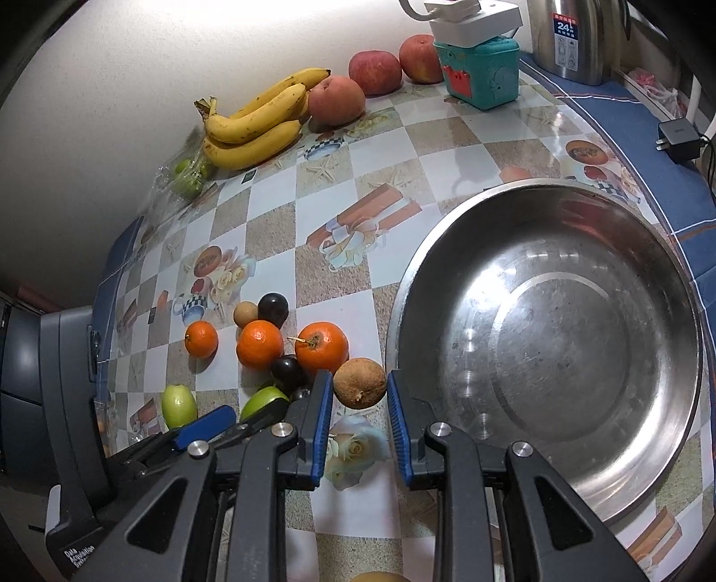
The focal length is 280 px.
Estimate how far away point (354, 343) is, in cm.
19.8
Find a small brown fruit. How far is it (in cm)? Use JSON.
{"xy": [359, 380], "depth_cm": 12.3}
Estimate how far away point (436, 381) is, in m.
0.16
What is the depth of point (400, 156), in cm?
23.9
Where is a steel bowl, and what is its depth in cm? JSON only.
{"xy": [545, 320], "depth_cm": 15.1}
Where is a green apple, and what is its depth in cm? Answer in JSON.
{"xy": [180, 411], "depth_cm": 20.7}
